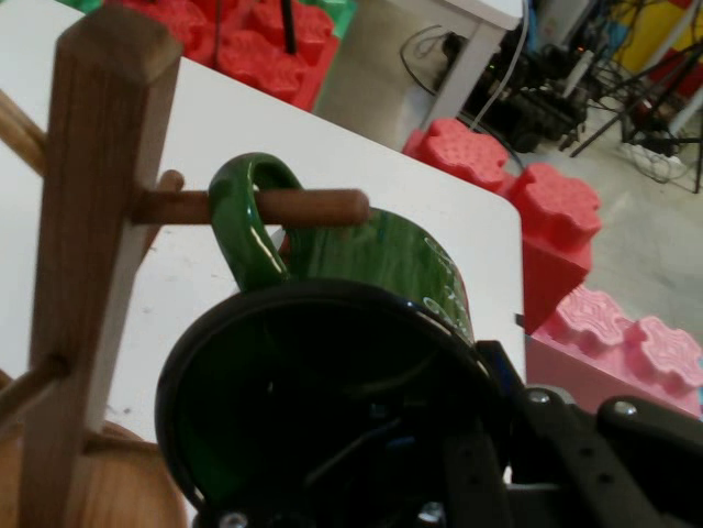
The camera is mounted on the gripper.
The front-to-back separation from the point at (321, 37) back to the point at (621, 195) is 1.34 m.
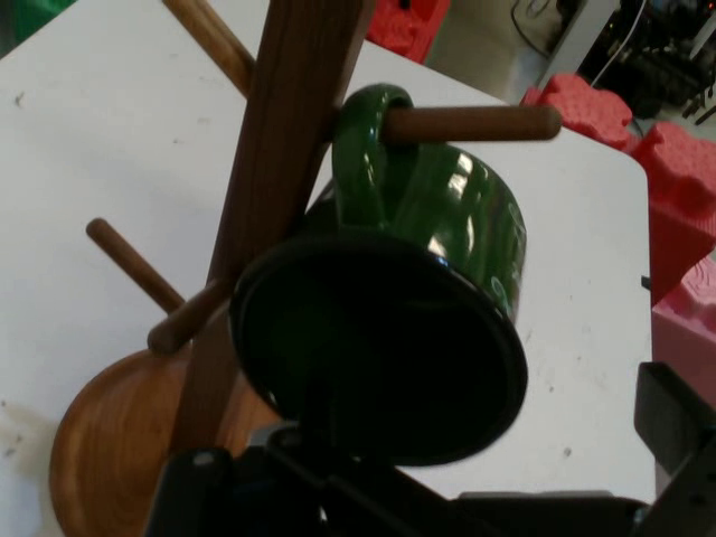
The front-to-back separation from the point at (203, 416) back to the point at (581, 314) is 0.27 m.
